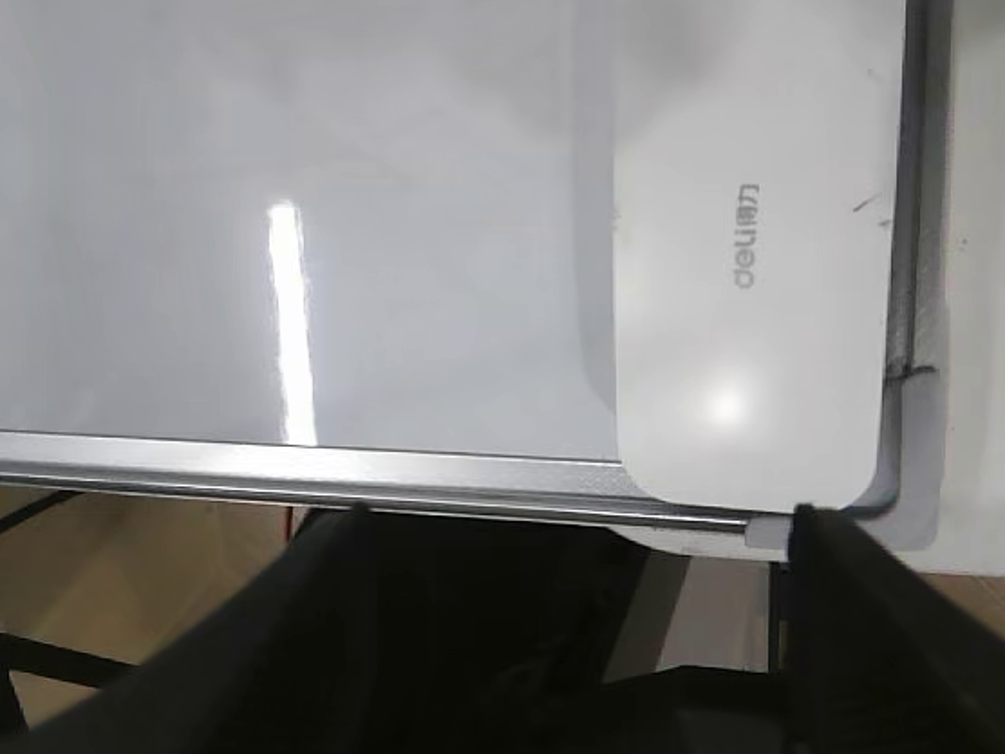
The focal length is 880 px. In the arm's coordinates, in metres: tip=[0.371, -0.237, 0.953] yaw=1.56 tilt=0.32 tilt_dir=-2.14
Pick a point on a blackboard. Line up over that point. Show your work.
Blackboard: at (362, 217)
Where the gripper would land: (674, 392)
Gap right in the picture ≈ -0.096 m
Gap up in the picture ≈ 0.036 m
Picture right, in the arm's axes = (cos(yaw), sin(yaw)) = (cos(1.56), sin(1.56)) = (0.011, 1.000)
Picture up, in the arm's axes = (-sin(yaw), cos(yaw)) = (-1.000, 0.011)
Move = gap right * picture right + gap up * picture up = -0.096 * (0.011, 1.000) + 0.036 * (-1.000, 0.011) = (-0.037, -0.096) m
Goal = tip + move = (0.371, -0.237) + (-0.037, -0.096) = (0.334, -0.333) m
Distance to move = sqrt((-0.037)^2 + (-0.096)^2) = 0.103 m
Already lined up (within 0.02 m)? 0.103 >= 0.02, so no
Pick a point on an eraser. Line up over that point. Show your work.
Eraser: at (760, 308)
Where the gripper would land: (674, 392)
Gap right in the picture ≈ 0.019 m
Gap up in the picture ≈ 0.021 m
Picture right, in the arm's axes = (cos(yaw), sin(yaw)) = (cos(1.56), sin(1.56)) = (0.011, 1.000)
Picture up, in the arm's axes = (-sin(yaw), cos(yaw)) = (-1.000, 0.011)
Move = gap right * picture right + gap up * picture up = 0.019 * (0.011, 1.000) + 0.021 * (-1.000, 0.011) = (-0.021, 0.019) m
Goal = tip + move = (0.371, -0.237) + (-0.021, 0.019) = (0.350, -0.218) m
Distance to move = sqrt((-0.021)^2 + 0.019^2) = 0.028 m
Already lined up (within 0.02 m)? 0.028 >= 0.02, so no
